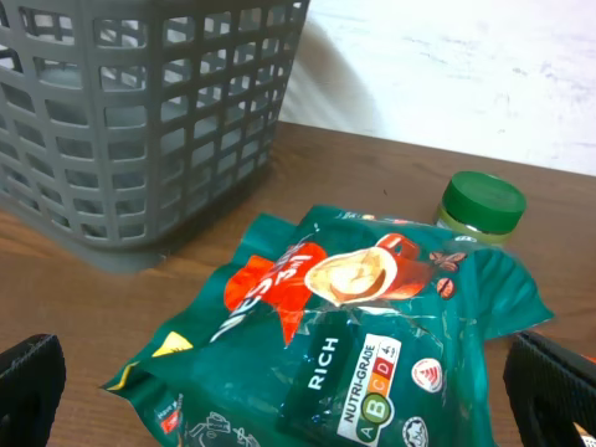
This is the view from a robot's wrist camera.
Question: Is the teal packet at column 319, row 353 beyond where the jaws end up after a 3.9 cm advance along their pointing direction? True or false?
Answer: True.

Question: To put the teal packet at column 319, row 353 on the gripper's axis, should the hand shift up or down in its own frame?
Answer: Down.

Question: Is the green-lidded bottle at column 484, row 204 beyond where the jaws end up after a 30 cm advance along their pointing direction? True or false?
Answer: False.

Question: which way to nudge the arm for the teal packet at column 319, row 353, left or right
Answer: Right.

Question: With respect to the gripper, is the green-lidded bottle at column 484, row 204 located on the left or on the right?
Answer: Right.

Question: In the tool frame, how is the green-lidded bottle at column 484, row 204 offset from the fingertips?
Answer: 15.8 cm to the right, 5.2 cm down and 23.4 cm forward.

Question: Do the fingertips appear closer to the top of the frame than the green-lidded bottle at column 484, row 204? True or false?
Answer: False.

